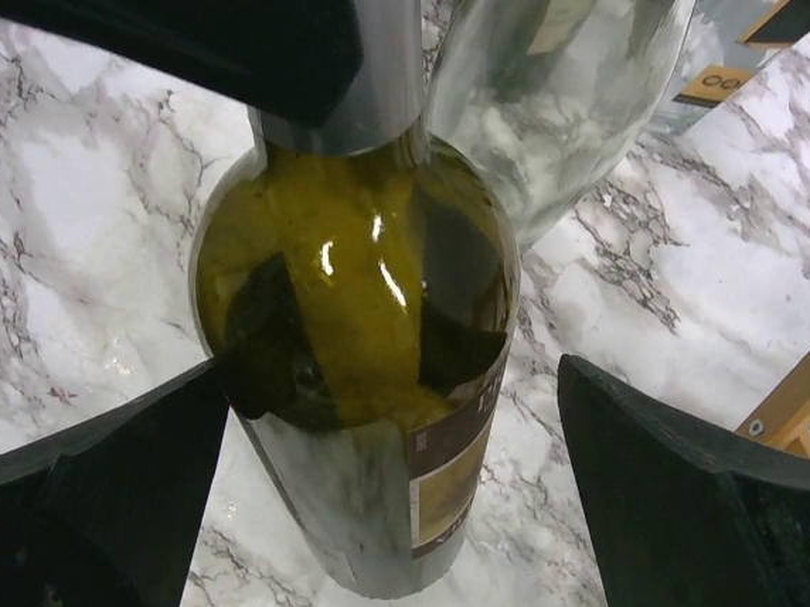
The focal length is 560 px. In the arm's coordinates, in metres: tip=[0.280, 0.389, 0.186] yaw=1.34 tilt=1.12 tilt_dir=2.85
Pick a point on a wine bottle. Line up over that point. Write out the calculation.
Wine bottle: at (357, 262)
Going straight down, the gripper lands at: (391, 371)
Offset right in the picture: about -0.010 m
Offset up in the picture: about 0.011 m
Picture right, in the arm's axes = (cos(yaw), sin(yaw)) = (cos(1.34), sin(1.34)) = (0.229, 0.973)
Picture up, in the arm's axes = (-sin(yaw), cos(yaw)) = (-0.973, 0.229)
Move = offset right * picture right + offset up * picture up = -0.010 * (0.229, 0.973) + 0.011 * (-0.973, 0.229) = (-0.013, -0.007) m
Target = tip + move = (0.280, 0.389) + (-0.013, -0.007) = (0.267, 0.382) m
Distance to move = sqrt((-0.013)^2 + (-0.007)^2) = 0.015 m
Lined up to begin with (within 0.02 m)? 0.015 < 0.02, so yes
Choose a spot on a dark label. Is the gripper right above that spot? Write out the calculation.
Dark label: at (445, 450)
Going straight down, the gripper lands at: (391, 371)
Offset right in the picture: about 0.010 m
Offset up in the picture: about -0.020 m
Picture right, in the arm's axes = (cos(yaw), sin(yaw)) = (cos(1.34), sin(1.34)) = (0.229, 0.973)
Picture up, in the arm's axes = (-sin(yaw), cos(yaw)) = (-0.973, 0.229)
Move = offset right * picture right + offset up * picture up = 0.010 * (0.229, 0.973) + (-0.020) * (-0.973, 0.229) = (0.022, 0.005) m
Target = tip + move = (0.280, 0.389) + (0.022, 0.005) = (0.302, 0.394) m
Distance to move = sqrt(0.022^2 + 0.005^2) = 0.023 m
Lined up (within 0.02 m)? 0.023 >= 0.02, so no
